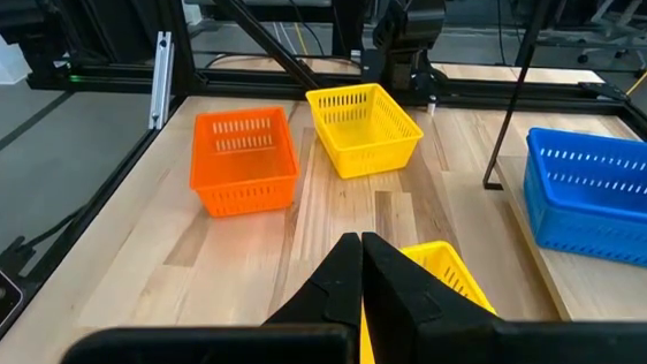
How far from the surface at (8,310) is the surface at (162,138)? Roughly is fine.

29 cm

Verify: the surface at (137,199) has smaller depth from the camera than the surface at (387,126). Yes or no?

yes

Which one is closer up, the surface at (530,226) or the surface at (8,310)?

the surface at (8,310)

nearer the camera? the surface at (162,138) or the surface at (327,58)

the surface at (162,138)

